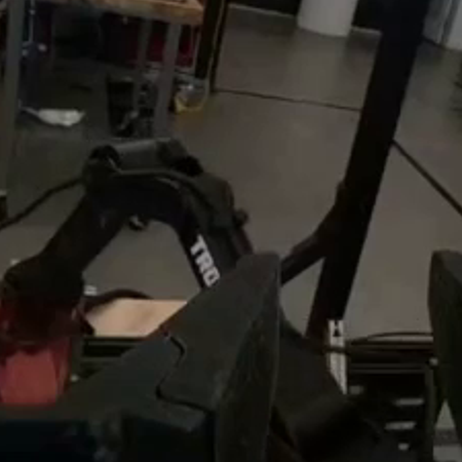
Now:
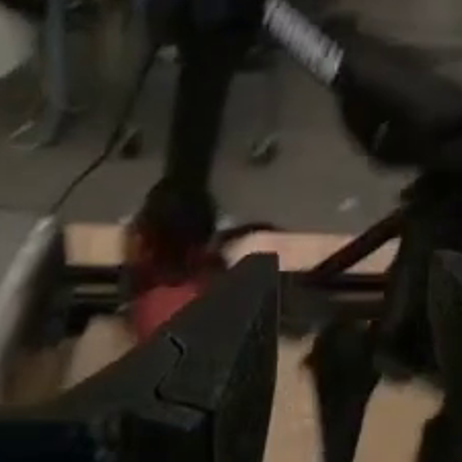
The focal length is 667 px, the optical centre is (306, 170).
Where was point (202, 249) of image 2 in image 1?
[67, 316]
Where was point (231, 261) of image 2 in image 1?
[97, 329]
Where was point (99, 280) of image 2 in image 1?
out of view
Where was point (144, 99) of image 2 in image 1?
[13, 161]
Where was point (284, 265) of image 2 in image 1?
[150, 332]
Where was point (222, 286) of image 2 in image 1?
on the gripper
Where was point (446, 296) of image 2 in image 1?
on the gripper
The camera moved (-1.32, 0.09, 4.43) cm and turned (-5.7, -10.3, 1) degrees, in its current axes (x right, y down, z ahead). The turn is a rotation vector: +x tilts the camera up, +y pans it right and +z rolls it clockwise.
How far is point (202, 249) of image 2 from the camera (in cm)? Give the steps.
Same point in image 1: (67, 316)
Lens distortion: small
With the camera's turn undone = (67, 316) rotated by (5.7, 10.3, -1) degrees = (200, 245)
Shift in y = 245 − 249 = -4 px, too small to triangulate
Depth ≈ 77.3 cm
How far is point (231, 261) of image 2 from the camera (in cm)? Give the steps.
Same point in image 1: (97, 329)
Lens distortion: small
With the camera's turn undone = (97, 329) rotated by (5.7, 10.3, -1) degrees = (228, 258)
Shift in x = 228 − 231 = -3 px, too small to triangulate
Depth ≈ 91.6 cm
